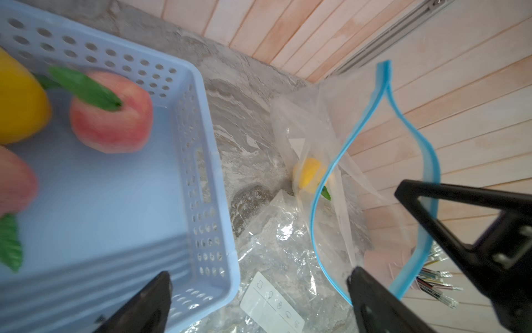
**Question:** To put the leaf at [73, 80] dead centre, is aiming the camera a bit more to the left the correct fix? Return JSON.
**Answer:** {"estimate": "yes"}

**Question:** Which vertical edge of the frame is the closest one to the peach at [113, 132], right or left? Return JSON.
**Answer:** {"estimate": "left"}

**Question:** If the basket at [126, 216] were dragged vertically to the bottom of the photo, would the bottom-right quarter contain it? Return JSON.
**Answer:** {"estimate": "no"}

